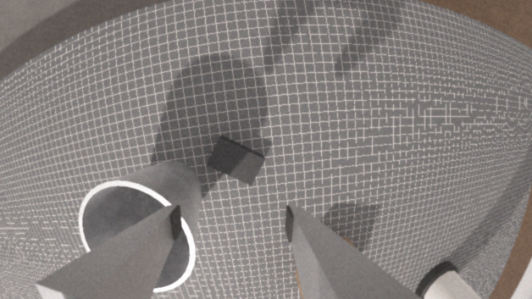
### How much left-right adjustment before the fingers are lined up with the cup?
left: 10.0 centimetres

### How far away along the pointing direction is the block near <235, 160> from the gripper fingertips?
around 9.6 centimetres

### Operator question: how far should I jog the arm left/right and up/down to center on the spot at pixel <348, 2>?
right: 11.0 centimetres, up: 17.4 centimetres

### Robot, is the spot at pixel <22, 178> under 60 centimetres from your finger tips?
yes

### Should you shift left or right to be lined up with the spot at pixel <385, 212>?
right

